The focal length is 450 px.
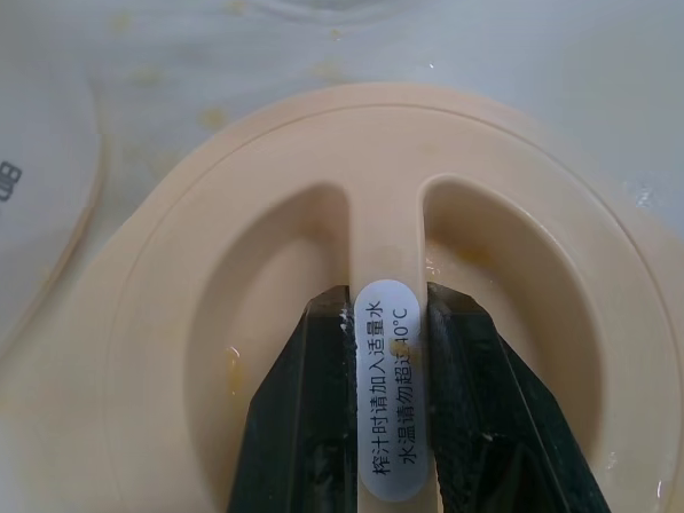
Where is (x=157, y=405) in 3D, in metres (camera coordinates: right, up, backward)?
(-0.038, -0.031, -0.093)

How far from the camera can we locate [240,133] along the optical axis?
115mm

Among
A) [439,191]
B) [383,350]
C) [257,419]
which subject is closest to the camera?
[257,419]

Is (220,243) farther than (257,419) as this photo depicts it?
Yes

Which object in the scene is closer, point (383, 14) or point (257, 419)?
point (257, 419)

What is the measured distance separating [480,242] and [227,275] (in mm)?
62

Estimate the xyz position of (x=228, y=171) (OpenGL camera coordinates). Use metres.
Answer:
(-0.028, 0.021, -0.111)

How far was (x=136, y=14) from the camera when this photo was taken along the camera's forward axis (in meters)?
0.15

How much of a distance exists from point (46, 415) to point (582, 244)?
0.424ft

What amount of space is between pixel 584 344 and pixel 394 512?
0.05 meters

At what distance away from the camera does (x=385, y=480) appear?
0.260 feet

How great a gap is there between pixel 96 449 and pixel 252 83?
11.0cm

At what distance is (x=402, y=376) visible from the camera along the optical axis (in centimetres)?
8.4

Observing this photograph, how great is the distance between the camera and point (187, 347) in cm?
9.8

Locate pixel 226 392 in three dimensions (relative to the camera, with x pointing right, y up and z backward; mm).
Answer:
(-27, -32, -107)

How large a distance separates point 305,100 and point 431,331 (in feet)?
0.22

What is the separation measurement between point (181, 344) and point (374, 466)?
1.91 inches

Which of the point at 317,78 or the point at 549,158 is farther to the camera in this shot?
the point at 317,78

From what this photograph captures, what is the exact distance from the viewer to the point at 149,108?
5.49 inches

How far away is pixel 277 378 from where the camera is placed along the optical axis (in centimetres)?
6.9

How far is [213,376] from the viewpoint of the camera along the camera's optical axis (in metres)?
0.10

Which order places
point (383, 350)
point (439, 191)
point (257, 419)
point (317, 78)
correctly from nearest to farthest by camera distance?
point (257, 419) → point (383, 350) → point (439, 191) → point (317, 78)

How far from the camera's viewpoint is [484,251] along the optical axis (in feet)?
0.37
